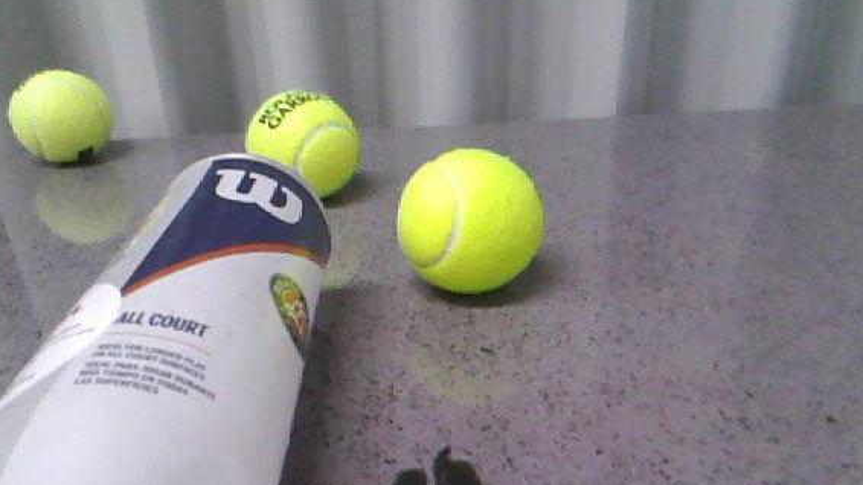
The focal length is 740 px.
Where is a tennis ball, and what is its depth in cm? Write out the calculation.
Pixel: (468, 215)
Edges: (397, 220), (543, 220)
Size in the image = 543 - 397 = 146 px
Physical size ≈ 6.4 cm
Depth = focal length × physical size / size in the image = 740 × 6.4 / 146 = 32.4 cm
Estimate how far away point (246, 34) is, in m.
0.585
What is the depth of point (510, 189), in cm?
31.8
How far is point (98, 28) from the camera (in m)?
0.580
